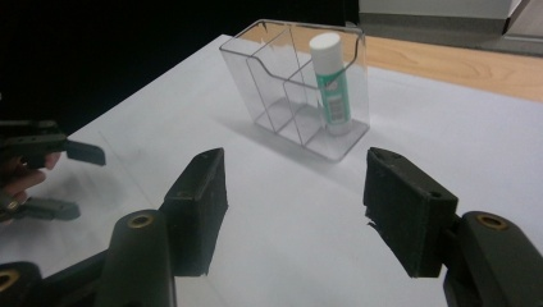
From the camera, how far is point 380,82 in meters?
0.318

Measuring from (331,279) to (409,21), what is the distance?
5.961 feet

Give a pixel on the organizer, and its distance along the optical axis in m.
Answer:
[282,96], 0.245 m

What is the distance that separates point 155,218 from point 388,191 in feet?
0.219

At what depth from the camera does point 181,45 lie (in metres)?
0.859

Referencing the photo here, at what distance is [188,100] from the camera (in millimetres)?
426

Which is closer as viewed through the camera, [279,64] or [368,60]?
[279,64]

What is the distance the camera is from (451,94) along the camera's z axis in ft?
0.906

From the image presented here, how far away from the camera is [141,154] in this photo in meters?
0.365

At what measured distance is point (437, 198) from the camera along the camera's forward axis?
0.068 meters

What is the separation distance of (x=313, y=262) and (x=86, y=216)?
266mm

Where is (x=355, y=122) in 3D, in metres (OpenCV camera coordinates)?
(0.076, -0.028, 0.251)

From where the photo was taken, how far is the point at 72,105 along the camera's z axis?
0.677 m

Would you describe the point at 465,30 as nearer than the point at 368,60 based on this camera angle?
No

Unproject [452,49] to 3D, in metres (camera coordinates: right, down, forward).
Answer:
(0.234, -0.134, 0.355)

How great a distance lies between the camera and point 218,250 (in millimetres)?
237

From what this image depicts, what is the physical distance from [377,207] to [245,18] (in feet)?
3.639

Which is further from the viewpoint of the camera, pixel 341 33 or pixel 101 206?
pixel 101 206
